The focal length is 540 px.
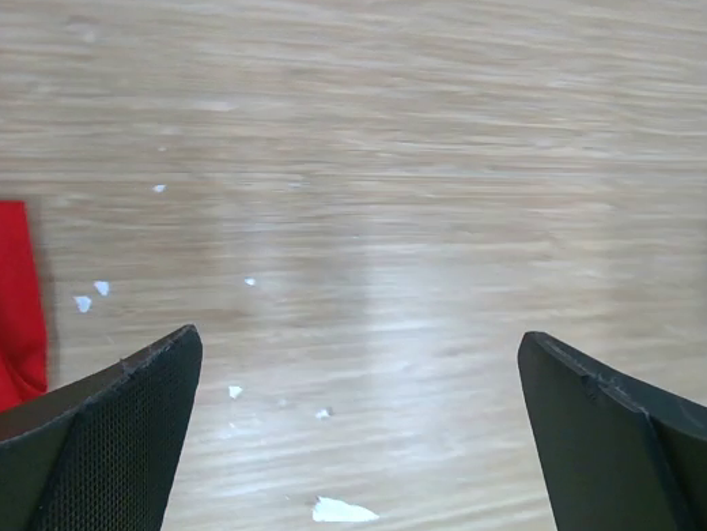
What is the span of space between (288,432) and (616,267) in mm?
217

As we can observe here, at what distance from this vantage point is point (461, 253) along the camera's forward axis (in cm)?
29.1

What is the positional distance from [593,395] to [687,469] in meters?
0.030

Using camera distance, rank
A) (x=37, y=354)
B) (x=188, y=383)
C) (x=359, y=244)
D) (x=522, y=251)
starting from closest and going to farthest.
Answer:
(x=188, y=383) < (x=37, y=354) < (x=359, y=244) < (x=522, y=251)

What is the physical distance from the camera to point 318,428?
0.270 metres

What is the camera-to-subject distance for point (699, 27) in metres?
0.335

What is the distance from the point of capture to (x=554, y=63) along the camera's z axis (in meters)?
0.305

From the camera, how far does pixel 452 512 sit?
0.292m

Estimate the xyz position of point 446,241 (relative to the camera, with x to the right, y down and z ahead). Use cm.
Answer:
(5.1, -1.3, 28.8)

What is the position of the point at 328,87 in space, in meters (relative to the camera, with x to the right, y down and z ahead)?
(-0.012, -0.088, 0.269)

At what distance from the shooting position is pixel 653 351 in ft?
1.080

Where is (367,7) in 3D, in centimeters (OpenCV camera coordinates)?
(0.8, -13.1, 27.4)

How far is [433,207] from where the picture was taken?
0.937 ft

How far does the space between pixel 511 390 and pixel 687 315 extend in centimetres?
13.7

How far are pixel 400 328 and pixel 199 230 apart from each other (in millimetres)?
113

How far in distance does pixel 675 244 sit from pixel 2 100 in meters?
0.373

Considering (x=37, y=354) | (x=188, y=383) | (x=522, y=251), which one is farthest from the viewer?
(x=522, y=251)

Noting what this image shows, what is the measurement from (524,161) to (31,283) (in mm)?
252

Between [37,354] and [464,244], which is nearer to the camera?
[37,354]

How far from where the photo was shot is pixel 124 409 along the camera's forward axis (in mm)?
104

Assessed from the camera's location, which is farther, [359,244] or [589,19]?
[589,19]

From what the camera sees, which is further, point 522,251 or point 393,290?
point 522,251

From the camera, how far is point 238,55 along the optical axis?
0.257m
